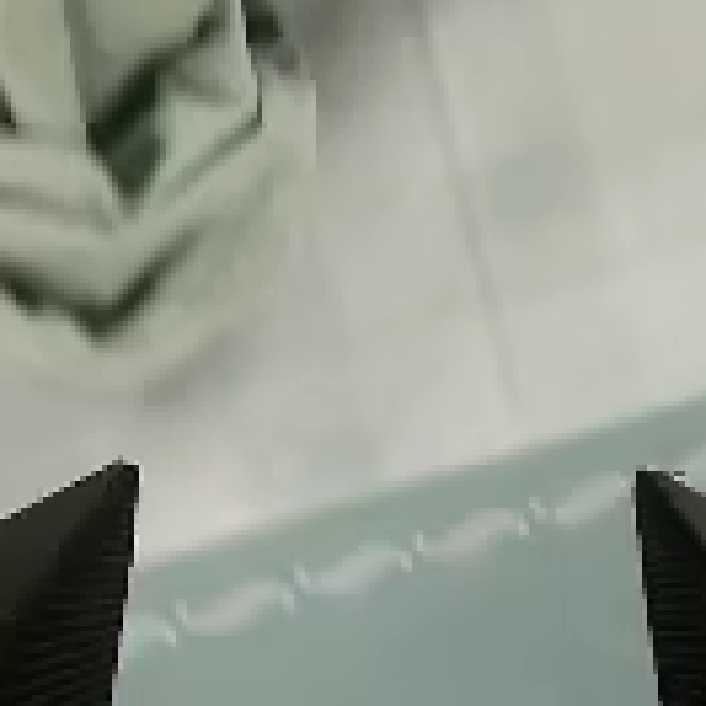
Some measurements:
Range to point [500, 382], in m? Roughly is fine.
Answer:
Maybe 0.36 m.
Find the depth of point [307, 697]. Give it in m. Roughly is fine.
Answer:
I'd say 0.37 m.
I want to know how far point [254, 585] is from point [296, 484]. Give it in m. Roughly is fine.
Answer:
The distance is about 0.03 m.
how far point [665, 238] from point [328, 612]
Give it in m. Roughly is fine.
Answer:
Estimated: 0.14 m.
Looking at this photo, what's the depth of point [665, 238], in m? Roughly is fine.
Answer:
I'd estimate 0.36 m.
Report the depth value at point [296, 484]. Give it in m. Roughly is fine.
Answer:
The depth is 0.37 m.
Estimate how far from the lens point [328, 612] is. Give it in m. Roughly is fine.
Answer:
The camera is 0.37 m from point [328, 612].
